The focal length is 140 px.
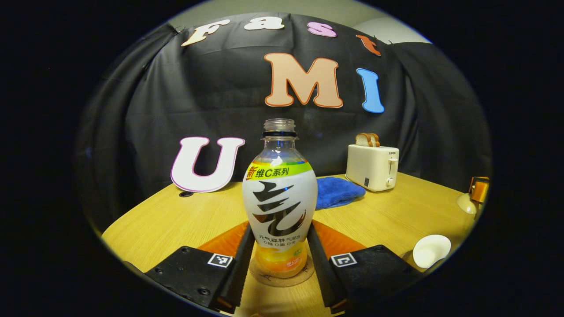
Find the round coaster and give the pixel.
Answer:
(264, 276)

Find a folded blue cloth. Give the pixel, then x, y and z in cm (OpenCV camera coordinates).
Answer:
[336,192], at (15.4, 9.9, 36.0)

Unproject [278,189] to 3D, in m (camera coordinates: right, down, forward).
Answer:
(-0.002, 0.022, 0.091)

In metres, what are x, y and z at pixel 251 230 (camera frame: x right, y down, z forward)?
(-0.029, 0.076, 0.120)

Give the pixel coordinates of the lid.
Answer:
(466, 202)

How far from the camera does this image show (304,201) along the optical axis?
0.319 feet

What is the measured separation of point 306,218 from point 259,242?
0.183 ft

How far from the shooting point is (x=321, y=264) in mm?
65

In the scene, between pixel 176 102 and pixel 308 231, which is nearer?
pixel 308 231

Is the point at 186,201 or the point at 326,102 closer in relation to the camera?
the point at 186,201

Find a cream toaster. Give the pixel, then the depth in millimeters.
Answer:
(372, 167), 393 millimeters

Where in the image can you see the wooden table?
(176, 219)

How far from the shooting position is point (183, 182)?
423 mm

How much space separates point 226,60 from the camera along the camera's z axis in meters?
0.48

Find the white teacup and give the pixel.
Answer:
(432, 249)

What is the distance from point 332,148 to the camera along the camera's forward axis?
61.7 cm

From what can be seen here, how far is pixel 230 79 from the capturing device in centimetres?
50.6

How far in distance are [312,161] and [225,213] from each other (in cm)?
44.0

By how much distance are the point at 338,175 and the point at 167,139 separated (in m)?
0.84

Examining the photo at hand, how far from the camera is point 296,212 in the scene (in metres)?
0.10

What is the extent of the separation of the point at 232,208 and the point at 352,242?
32.5 centimetres

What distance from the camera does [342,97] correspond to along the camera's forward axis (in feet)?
1.91

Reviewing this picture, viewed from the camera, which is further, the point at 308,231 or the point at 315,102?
the point at 315,102
